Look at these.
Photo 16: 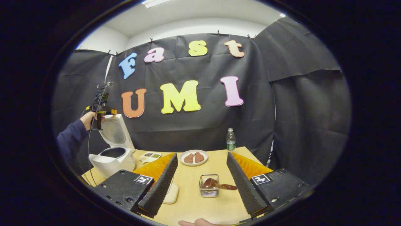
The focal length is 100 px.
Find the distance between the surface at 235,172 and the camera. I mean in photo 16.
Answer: 10.1 cm from the camera.
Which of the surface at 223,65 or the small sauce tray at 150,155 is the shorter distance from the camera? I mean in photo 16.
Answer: The small sauce tray at 150,155 is closest.
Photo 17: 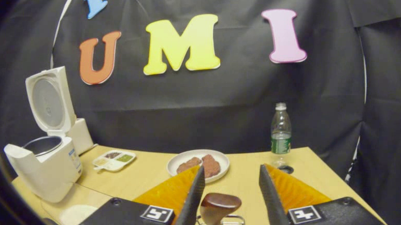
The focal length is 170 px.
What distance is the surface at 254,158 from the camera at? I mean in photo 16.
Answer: The depth is 53.6 cm.
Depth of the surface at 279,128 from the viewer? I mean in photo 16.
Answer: About 75.0 cm from the camera.
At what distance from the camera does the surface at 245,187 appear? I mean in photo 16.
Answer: Roughly 6.3 cm from the viewpoint.
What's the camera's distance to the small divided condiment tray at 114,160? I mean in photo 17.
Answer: 58.2 cm or so.
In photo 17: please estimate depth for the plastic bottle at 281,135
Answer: The depth is 43.1 cm.
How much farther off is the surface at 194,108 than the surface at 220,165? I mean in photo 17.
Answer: The surface at 194,108 is 18.4 cm farther back.
